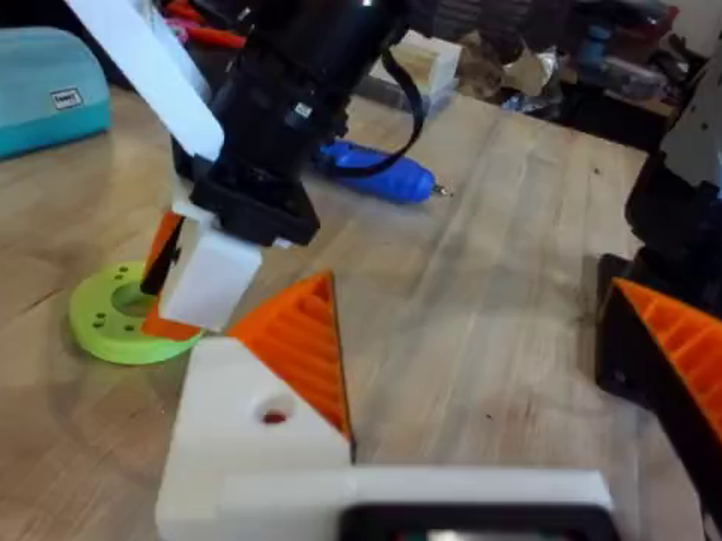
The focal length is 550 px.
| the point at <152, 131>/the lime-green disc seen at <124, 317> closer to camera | the lime-green disc seen at <124, 317> |
